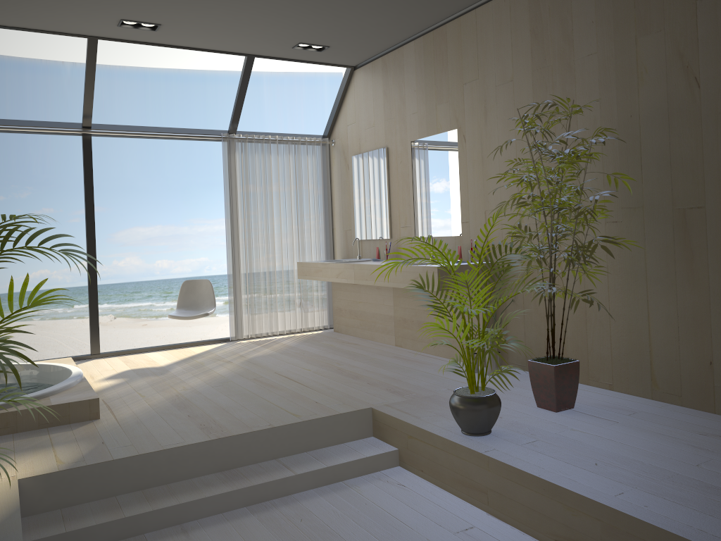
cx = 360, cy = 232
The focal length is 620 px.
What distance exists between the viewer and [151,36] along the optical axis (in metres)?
5.20

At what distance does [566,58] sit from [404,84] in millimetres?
1867

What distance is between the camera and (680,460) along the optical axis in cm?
265

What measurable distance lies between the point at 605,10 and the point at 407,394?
2.65 meters

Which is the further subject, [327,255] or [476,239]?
[327,255]

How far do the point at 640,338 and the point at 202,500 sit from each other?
256 centimetres

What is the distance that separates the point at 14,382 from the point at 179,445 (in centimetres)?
232

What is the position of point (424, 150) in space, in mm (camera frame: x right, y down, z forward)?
(560, -718, 5416)

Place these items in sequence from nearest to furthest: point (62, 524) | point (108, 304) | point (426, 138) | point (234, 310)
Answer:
point (62, 524) → point (426, 138) → point (234, 310) → point (108, 304)

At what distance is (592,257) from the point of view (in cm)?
339

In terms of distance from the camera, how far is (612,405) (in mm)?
3511

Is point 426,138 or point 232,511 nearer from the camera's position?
point 232,511

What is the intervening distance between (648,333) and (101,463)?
9.84 ft

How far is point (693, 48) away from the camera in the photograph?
10.9ft

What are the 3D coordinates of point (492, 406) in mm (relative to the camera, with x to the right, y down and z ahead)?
(640, 839, 3022)

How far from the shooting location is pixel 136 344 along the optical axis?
15.6 m

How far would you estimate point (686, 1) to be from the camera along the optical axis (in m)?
3.33

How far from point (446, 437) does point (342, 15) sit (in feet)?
10.9

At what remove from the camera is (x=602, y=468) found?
2.60 m

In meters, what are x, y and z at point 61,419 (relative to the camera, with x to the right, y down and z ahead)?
(-1.72, 1.07, 3.58)

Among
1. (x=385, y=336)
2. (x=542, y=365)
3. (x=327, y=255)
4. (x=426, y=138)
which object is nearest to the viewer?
(x=542, y=365)

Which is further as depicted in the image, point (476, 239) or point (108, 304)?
point (108, 304)

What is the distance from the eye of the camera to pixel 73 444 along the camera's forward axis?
3.23m
